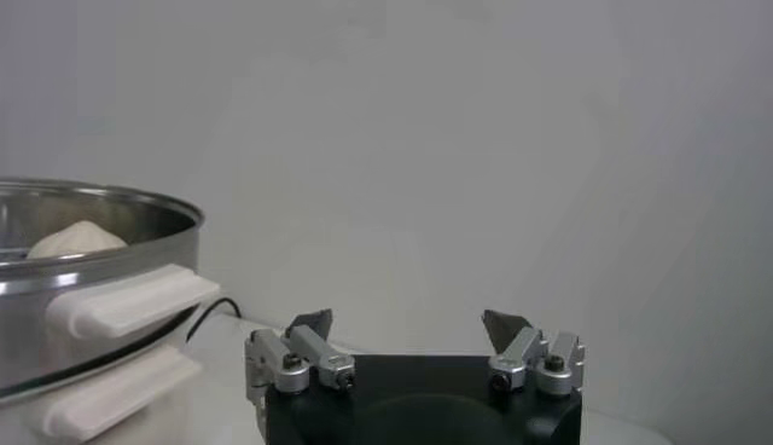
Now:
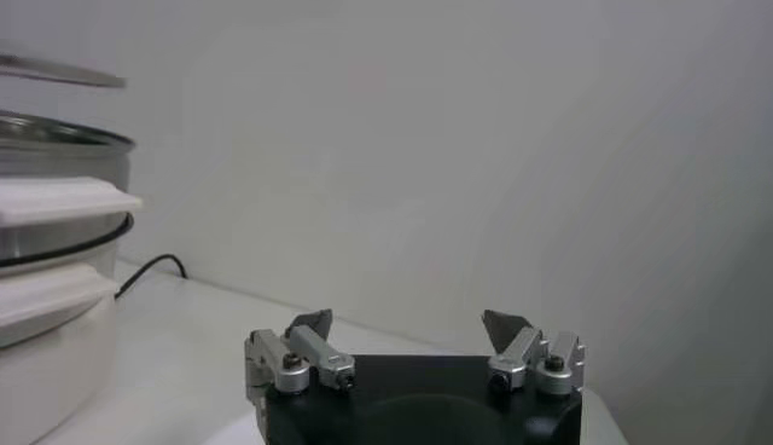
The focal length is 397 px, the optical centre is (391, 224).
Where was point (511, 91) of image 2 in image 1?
[562, 129]
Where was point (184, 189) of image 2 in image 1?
[236, 232]
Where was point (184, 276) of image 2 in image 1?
[239, 316]
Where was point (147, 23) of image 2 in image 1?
[198, 77]
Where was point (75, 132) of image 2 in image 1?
[150, 200]
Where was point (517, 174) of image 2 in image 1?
[571, 213]
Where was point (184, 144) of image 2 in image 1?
[235, 190]
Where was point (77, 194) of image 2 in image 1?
[166, 289]
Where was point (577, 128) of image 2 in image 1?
[634, 164]
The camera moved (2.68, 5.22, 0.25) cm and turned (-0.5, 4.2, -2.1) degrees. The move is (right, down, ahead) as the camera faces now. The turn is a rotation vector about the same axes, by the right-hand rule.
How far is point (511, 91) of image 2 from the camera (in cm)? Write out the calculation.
In image 1: (562, 129)
Lens distortion: small
With the camera's turn undone = (562, 129) rotated by (0.5, -4.2, 2.1) degrees = (532, 134)
Shift in y = 134 - 91 = 43 px
Pixels from centre = 134 - 224 = -90 px
Depth = (focal length * move down - pixels from centre * move ahead) / shift = (397 * 5.22 - (-90) * 0.25) / 43 = (2072.34 - (-22.5)) / 43 = 2094.84 / 43 = 48.7 cm
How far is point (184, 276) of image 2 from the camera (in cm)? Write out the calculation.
In image 1: (239, 316)
Lens distortion: small
With the camera's turn undone = (239, 316) rotated by (0.5, -4.2, 2.1) degrees = (202, 309)
Shift in y = 309 - 276 = 33 px
Pixels from centre = 309 - 224 = 85 px
Depth = (focal length * move down - pixels from centre * move ahead) / shift = (397 * 5.22 - 85 * 0.25) / 33 = (2072.34 - 21.25) / 33 = 2051.09 / 33 = 62.2 cm
